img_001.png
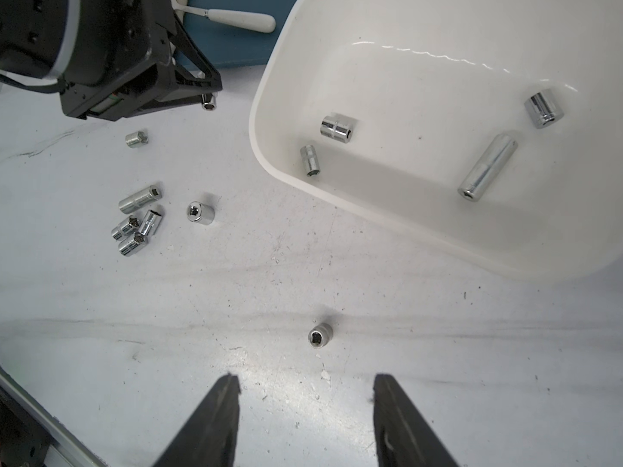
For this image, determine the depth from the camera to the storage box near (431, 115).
9.7 inches.
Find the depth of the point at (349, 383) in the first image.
9.6 inches.
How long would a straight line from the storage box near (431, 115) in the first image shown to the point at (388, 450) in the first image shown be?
9.3 inches.
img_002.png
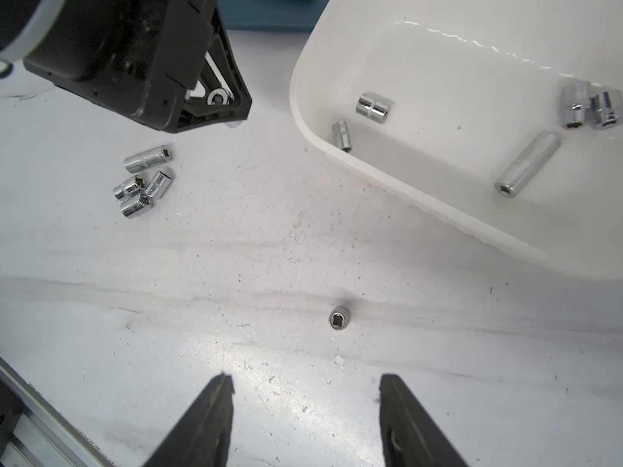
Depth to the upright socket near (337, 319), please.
9.0 inches.
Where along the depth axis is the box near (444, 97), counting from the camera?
9.7 inches.
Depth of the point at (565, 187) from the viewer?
8.6 inches.
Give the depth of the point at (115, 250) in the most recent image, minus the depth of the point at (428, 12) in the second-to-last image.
3.4 inches.
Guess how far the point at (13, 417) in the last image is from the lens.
11.8 inches.
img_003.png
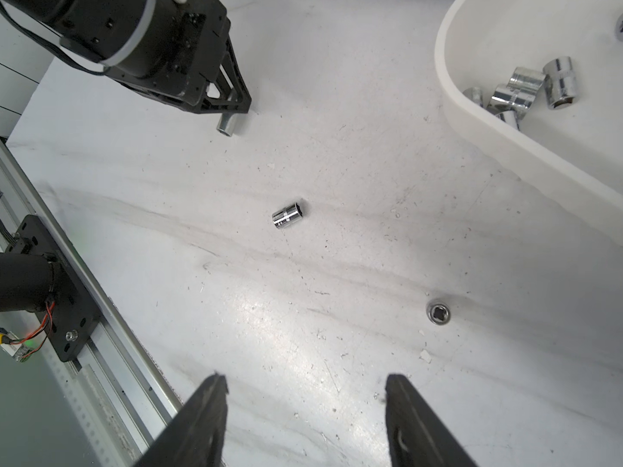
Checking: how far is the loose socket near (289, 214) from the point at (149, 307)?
7.2 inches.
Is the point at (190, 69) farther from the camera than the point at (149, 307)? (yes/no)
No.
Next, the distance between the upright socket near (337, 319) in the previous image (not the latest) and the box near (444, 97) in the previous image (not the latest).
7.7 inches.
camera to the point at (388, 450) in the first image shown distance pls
3.3 inches.
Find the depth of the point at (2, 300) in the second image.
13.1 inches.
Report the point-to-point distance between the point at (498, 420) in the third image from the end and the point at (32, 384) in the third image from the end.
19.9 inches.
